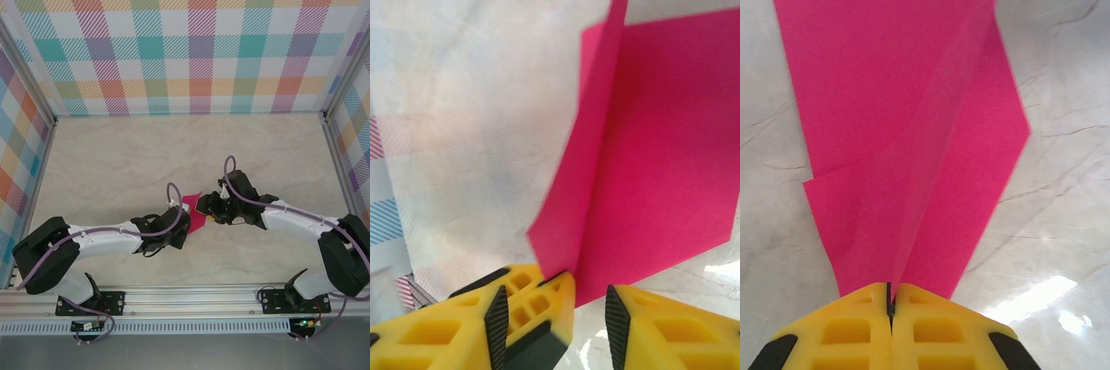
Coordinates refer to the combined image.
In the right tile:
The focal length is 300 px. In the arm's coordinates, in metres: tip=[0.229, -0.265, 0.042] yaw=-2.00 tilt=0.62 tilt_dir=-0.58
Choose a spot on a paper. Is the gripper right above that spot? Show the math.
Paper: at (901, 139)
Going straight down, the gripper lands at: (884, 286)
Offset right in the picture: about 0.007 m
Offset up in the picture: about 0.059 m
Picture right, in the arm's axes = (cos(yaw), sin(yaw)) = (cos(-2.00), sin(-2.00)) = (-0.416, -0.909)
Picture up, in the arm's axes = (-sin(yaw), cos(yaw)) = (0.909, -0.416)
Move = offset right * picture right + offset up * picture up = 0.007 * (-0.416, -0.909) + 0.059 * (0.909, -0.416) = (0.051, -0.031) m
Target = tip + move = (0.229, -0.265) + (0.051, -0.031) = (0.280, -0.296) m
Length of the move = sqrt(0.051^2 + (-0.031)^2) = 0.060 m
Lined up (within 0.02 m)? 0.060 >= 0.02, so no
